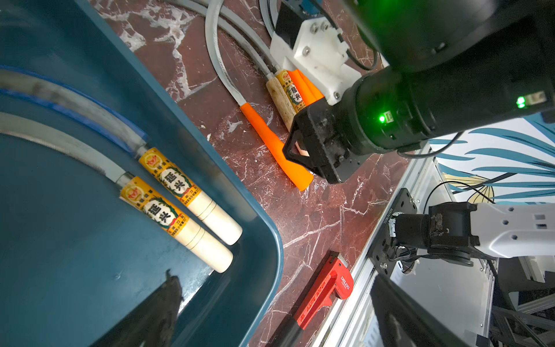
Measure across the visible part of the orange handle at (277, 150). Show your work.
Real span ≈ 14.8 cm
Opposite edges: (239, 107), (308, 185)
Span in the image = √((308 − 239)² + (185 − 107)²) = 104 px
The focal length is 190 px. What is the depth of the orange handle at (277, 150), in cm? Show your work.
Depth = focal length × real span ÷ span in the image = 190 × 14.8 ÷ 104 = 27.0 cm
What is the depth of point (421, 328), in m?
0.064
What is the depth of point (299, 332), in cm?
25.9
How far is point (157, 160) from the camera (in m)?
0.192
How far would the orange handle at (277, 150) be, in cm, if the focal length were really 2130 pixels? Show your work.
Depth = focal length × real span ÷ span in the image = 2130 × 14.8 ÷ 104 = 303.1 cm
